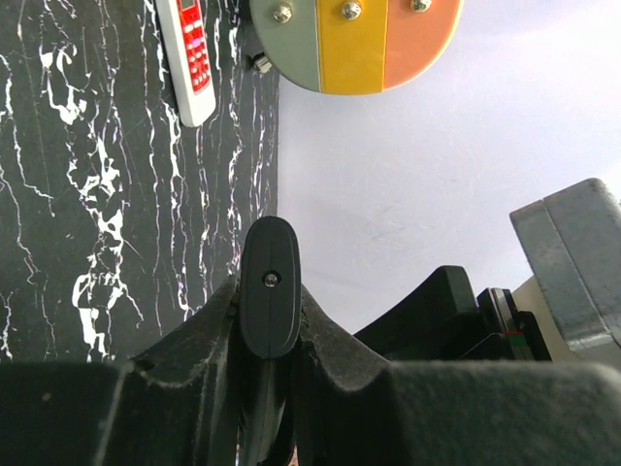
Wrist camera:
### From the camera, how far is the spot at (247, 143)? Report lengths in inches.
22.6 inches, roughly.

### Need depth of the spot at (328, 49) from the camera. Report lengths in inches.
I'd say 20.3 inches.

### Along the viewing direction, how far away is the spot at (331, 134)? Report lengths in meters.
0.802 meters.

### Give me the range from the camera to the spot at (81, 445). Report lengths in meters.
Approximately 0.029 meters.

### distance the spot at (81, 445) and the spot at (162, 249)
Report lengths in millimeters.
Looks like 344 millimeters.

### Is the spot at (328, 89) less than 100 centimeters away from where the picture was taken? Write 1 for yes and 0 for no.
1

